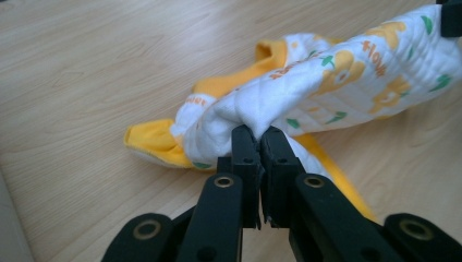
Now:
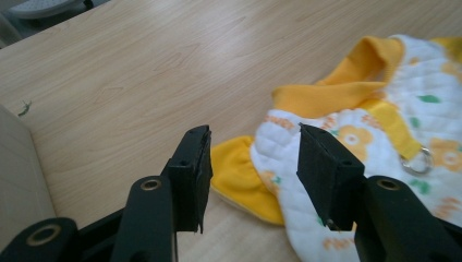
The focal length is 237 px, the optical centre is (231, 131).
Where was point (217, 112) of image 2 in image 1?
[176, 102]
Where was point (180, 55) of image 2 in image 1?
[144, 44]
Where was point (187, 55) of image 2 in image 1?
[151, 45]
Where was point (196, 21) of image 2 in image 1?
[162, 12]
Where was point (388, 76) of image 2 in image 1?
hidden
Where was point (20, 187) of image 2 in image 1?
out of view
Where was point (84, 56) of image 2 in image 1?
[42, 37]
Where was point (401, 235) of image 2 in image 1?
on the gripper
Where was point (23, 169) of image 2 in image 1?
out of view
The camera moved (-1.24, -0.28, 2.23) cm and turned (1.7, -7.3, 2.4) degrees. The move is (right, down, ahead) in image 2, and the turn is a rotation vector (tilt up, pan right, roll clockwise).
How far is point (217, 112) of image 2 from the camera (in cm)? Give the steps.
Same point in image 1: (176, 102)
Lens distortion: small
Corrected for the turn = (176, 102) rotated by (-1.7, 7.3, -2.4) degrees = (206, 111)
Disparity in x = 206 - 217 = -11 px
Pixels from centre = 206 - 231 = -25 px
Depth = (focal length × move right - pixels from centre × move ahead) / disparity = (237 × (-1.24) - (-25) × 2.23) / (-11) = (-293.88 - (-55.75)) / (-11) = -238.13 / (-11) = 21.6 cm
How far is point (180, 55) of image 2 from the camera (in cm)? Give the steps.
Same point in image 1: (144, 44)
Lens distortion: small
Corrected for the turn = (144, 44) rotated by (-1.7, 7.3, -2.4) degrees = (174, 58)
Disparity in x = 174 - 180 = -6 px, too small to triangulate
Depth ≈ 26.5 cm
